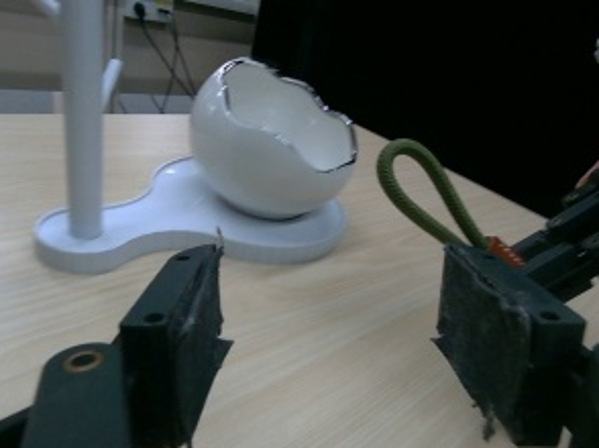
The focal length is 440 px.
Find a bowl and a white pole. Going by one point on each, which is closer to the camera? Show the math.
Bowl: pixel (271, 141), depth ≈ 29.1 cm
White pole: pixel (82, 19), depth ≈ 20.8 cm
Comparison: 20.8 < 29.1
Closer: white pole
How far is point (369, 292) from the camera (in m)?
0.329
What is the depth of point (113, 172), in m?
0.387
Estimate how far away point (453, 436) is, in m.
0.230
